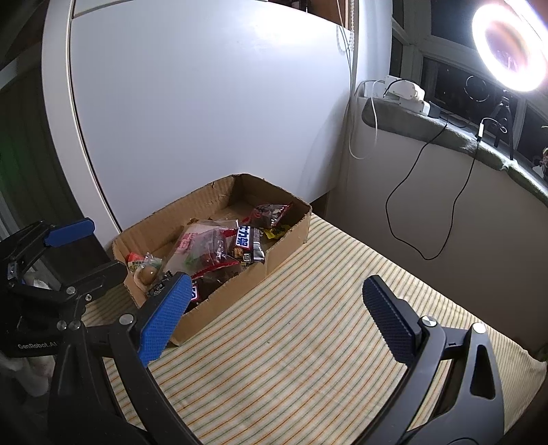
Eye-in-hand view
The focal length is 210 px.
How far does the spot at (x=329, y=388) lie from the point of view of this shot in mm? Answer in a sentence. I'd estimate 161 mm.
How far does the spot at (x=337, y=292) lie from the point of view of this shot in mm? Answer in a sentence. I'd estimate 256 mm.
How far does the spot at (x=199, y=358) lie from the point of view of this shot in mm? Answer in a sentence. I'd estimate 183 mm.
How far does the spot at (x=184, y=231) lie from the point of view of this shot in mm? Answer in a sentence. I'd estimate 288 mm.
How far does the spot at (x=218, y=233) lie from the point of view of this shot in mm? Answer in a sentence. I'd estimate 236 mm.
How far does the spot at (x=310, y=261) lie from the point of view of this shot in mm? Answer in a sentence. I'd estimate 298 mm.
